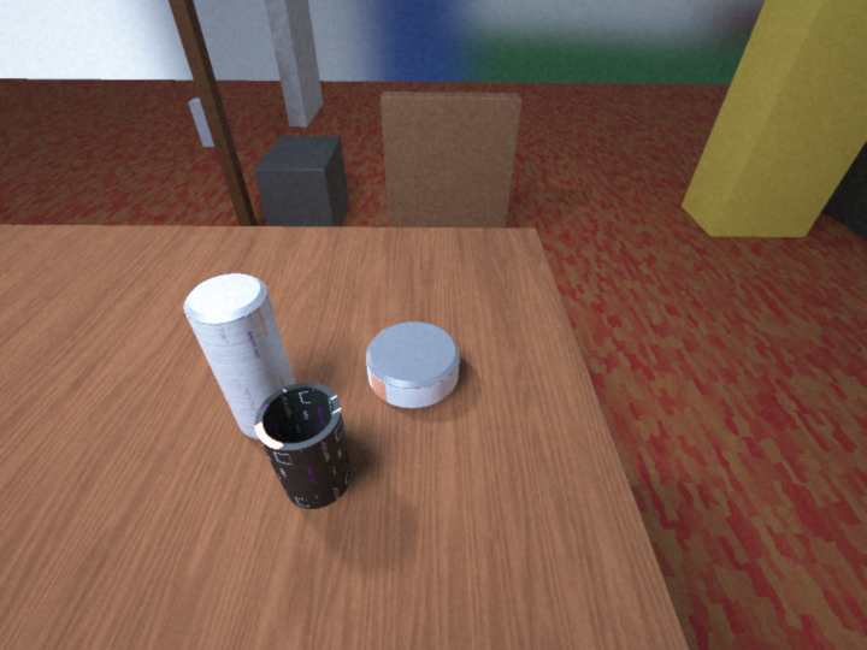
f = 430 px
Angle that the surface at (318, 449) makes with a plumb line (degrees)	0
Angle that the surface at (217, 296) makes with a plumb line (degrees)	90
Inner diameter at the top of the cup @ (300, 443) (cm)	4.5
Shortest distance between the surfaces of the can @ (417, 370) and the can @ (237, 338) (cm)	6.2
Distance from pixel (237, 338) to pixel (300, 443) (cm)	8.1
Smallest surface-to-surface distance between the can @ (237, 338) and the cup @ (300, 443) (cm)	2.4
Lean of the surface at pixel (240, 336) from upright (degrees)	0
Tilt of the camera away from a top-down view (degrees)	49
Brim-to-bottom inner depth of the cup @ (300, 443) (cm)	7.3
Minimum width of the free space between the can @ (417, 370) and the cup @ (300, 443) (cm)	5.8
